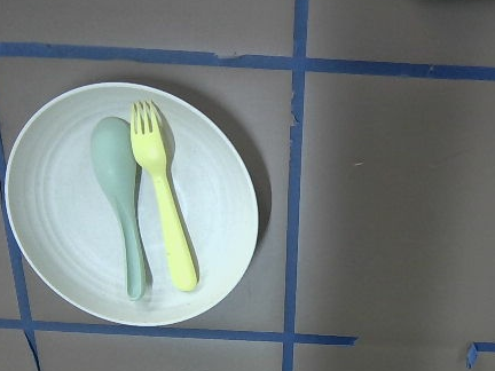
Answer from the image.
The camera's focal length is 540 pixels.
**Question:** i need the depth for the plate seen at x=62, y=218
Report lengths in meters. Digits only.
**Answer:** 0.441

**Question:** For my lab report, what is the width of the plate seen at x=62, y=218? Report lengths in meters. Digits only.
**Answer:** 0.196

